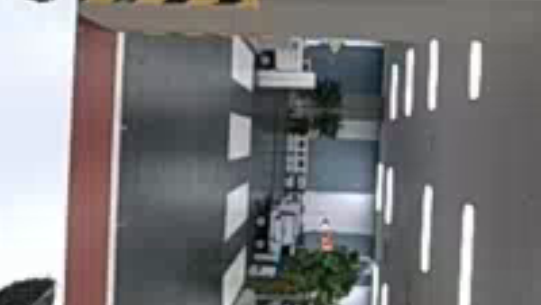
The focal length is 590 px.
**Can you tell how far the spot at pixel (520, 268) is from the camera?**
around 4706 millimetres

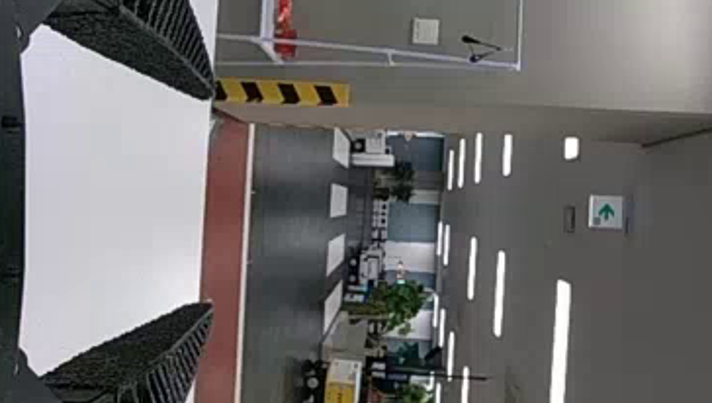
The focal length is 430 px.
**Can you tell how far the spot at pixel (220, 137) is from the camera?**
around 2597 millimetres

